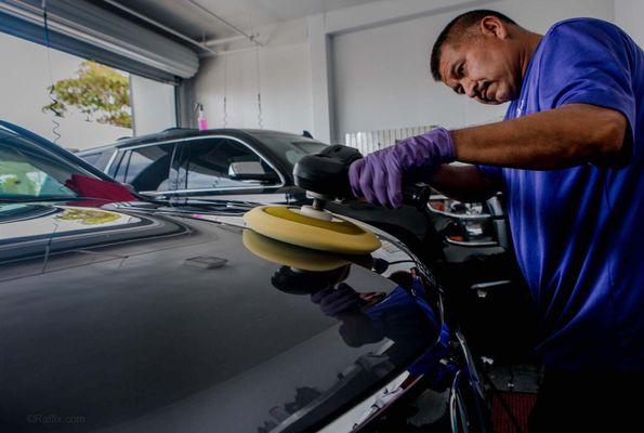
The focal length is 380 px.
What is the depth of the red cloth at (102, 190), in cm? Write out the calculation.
Edges: (65, 182), (138, 198)
Physical size ≈ 27.0 cm
Size in pixels = √((138 − 65)² + (198 − 182)²) = 75 px
Depth = focal length × physical size ÷ size in pixels = 380 × 27.0 ÷ 75 = 136.8 cm
